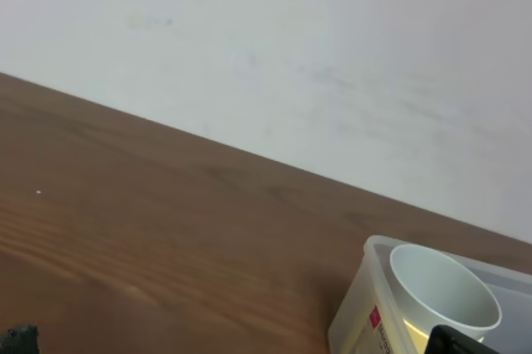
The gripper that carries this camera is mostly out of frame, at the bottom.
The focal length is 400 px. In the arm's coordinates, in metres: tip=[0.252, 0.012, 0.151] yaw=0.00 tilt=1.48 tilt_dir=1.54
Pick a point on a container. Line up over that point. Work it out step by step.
Container: at (350, 326)
Spot straight below the gripper: below the picture
Offset right in the picture ≈ 0.134 m
Offset up in the picture ≈ 0.147 m
Picture right, in the arm's axes = (cos(yaw), sin(yaw)) = (cos(0.00), sin(0.00)) = (1.000, 0.000)
Picture up, in the arm's axes = (-sin(yaw), cos(yaw)) = (0.000, 1.000)
Move = offset right · picture right + offset up · picture up = 0.134 · (1.000, 0.000) + 0.147 · (0.000, 1.000) = (0.134, 0.147) m
Target = tip + move = (0.252, 0.012) + (0.134, 0.147) = (0.386, 0.159) m
Length of the move = √(0.134² + 0.147²) = 0.199 m
Lined up before moving (within 0.02 m)? 0.199 ≥ 0.02, so no
